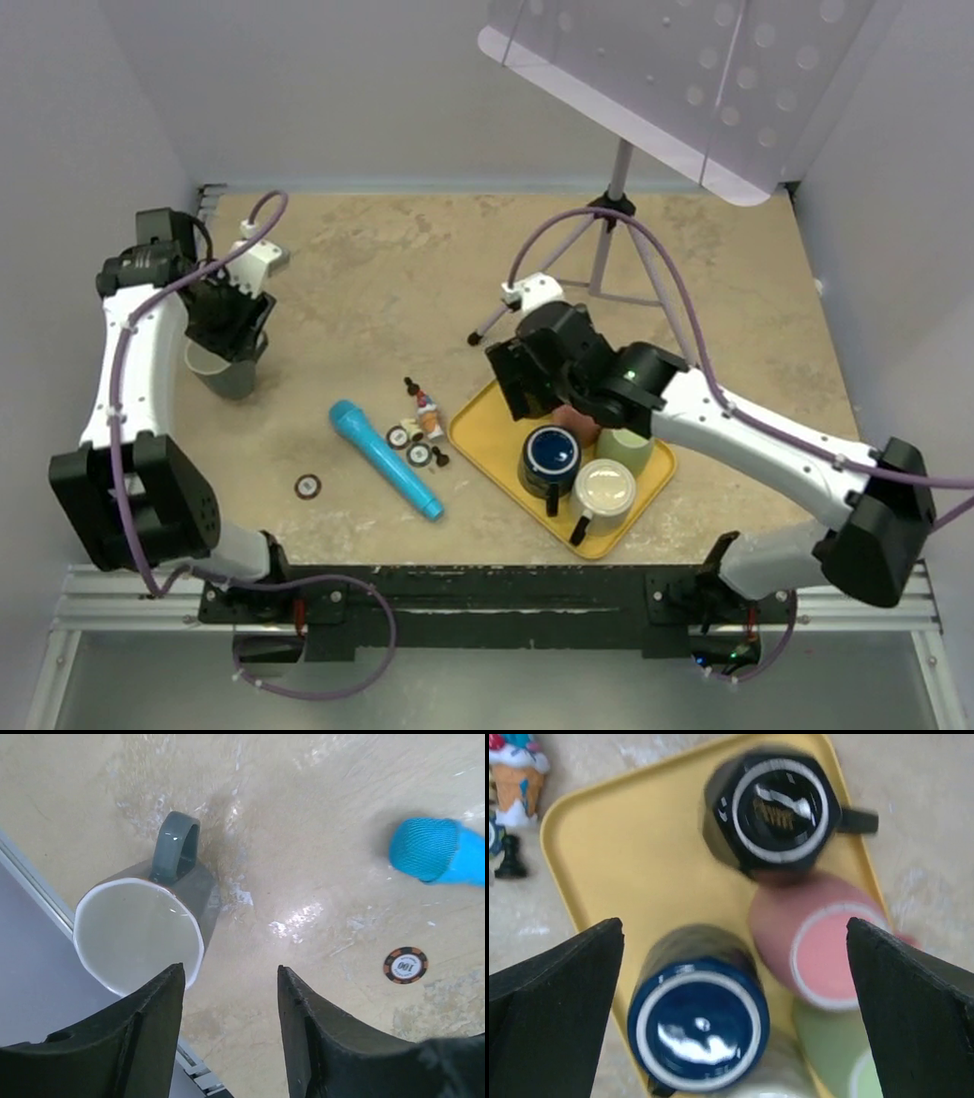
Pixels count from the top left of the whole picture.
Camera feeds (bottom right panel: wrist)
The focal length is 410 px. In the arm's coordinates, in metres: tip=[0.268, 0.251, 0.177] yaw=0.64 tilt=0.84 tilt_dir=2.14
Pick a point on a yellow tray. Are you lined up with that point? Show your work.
Yellow tray: at (623, 863)
Going straight down, the gripper lands at: (719, 918)
Error right in the image ≈ -0.071 m
Error up in the image ≈ 0.042 m
Image right, in the arm's axes = (cos(yaw), sin(yaw)) = (cos(0.64), sin(0.64)) = (0.802, 0.597)
Image up, in the arm's axes = (-sin(yaw), cos(yaw)) = (-0.597, 0.802)
Move = error right · image right + error up · image up = -0.071 · (0.802, 0.597) + 0.042 · (-0.597, 0.802) = (-0.082, -0.009) m
Goal = tip + move = (0.268, 0.251) + (-0.082, -0.009) = (0.186, 0.242) m
Length of the move = √((-0.082)² + (-0.009)²) = 0.082 m
Lined up (within 0.02 m)? 0.082 ≥ 0.02, so no
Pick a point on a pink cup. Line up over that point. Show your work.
Pink cup: at (820, 948)
Going straight down, the gripper lands at: (719, 918)
Error right in the image ≈ 0.049 m
Error up in the image ≈ -0.008 m
Image right, in the arm's axes = (cos(yaw), sin(yaw)) = (cos(0.64), sin(0.64)) = (0.802, 0.597)
Image up, in the arm's axes = (-sin(yaw), cos(yaw)) = (-0.597, 0.802)
Move = error right · image right + error up · image up = 0.049 · (0.802, 0.597) + (-0.008) · (-0.597, 0.802) = (0.044, 0.023) m
Goal = tip + move = (0.268, 0.251) + (0.044, 0.023) = (0.312, 0.274) m
Length of the move = √(0.044² + 0.023²) = 0.050 m
Lined up to begin with (within 0.02 m)? 0.050 ≥ 0.02, so no
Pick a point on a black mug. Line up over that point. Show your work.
Black mug: at (773, 817)
Going straight down, the gripper lands at: (719, 918)
Error right in the image ≈ 0.022 m
Error up in the image ≈ 0.057 m
Image right, in the arm's axes = (cos(yaw), sin(yaw)) = (cos(0.64), sin(0.64)) = (0.802, 0.597)
Image up, in the arm's axes = (-sin(yaw), cos(yaw)) = (-0.597, 0.802)
Move = error right · image right + error up · image up = 0.022 · (0.802, 0.597) + 0.057 · (-0.597, 0.802) = (-0.016, 0.059) m
Goal = tip + move = (0.268, 0.251) + (-0.016, 0.059) = (0.252, 0.310) m
Length of the move = √((-0.016)² + 0.059²) = 0.061 m
Lined up to begin with (within 0.02 m)? 0.061 ≥ 0.02, so no
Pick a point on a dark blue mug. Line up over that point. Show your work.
Dark blue mug: at (699, 1017)
Going straight down, the gripper lands at: (719, 918)
Error right in the image ≈ -0.014 m
Error up in the image ≈ -0.049 m
Image right, in the arm's axes = (cos(yaw), sin(yaw)) = (cos(0.64), sin(0.64)) = (0.802, 0.597)
Image up, in the arm's axes = (-sin(yaw), cos(yaw)) = (-0.597, 0.802)
Move = error right · image right + error up · image up = -0.014 · (0.802, 0.597) + (-0.049) · (-0.597, 0.802) = (0.018, -0.048) m
Goal = tip + move = (0.268, 0.251) + (0.018, -0.048) = (0.286, 0.203) m
Length of the move = √(0.018² + (-0.048)²) = 0.051 m
Lined up to begin with (within 0.02 m)? 0.051 ≥ 0.02, so no
